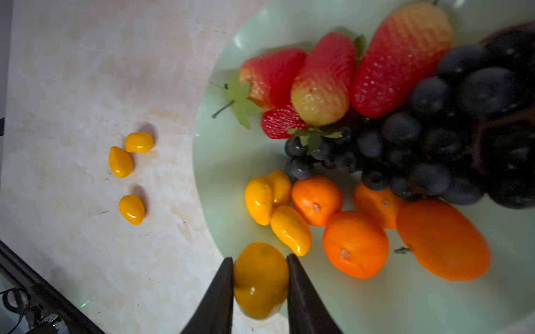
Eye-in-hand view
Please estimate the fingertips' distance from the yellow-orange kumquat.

0.5 in

